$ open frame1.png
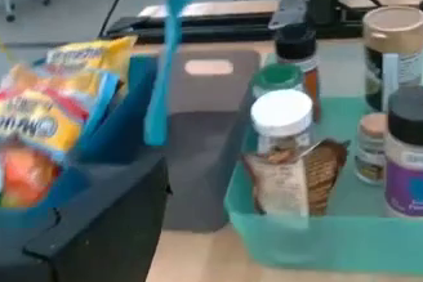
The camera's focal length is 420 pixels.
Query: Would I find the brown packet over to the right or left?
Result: right
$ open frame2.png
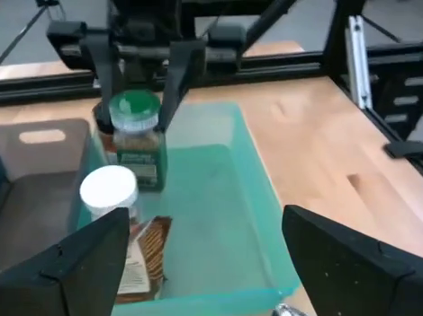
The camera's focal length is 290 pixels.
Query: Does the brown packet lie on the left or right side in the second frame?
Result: left
